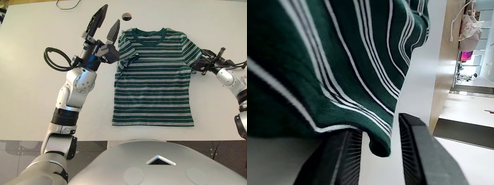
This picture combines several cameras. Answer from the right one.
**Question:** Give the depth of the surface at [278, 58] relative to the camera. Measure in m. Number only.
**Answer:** 0.058

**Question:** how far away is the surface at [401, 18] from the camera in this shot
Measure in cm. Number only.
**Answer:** 10.6

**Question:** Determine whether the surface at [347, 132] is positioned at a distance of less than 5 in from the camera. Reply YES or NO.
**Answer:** YES

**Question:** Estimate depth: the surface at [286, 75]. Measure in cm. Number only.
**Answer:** 6.1

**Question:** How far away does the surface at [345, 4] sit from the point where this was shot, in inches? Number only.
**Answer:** 3.0

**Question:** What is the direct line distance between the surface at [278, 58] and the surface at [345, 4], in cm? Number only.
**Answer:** 3.9

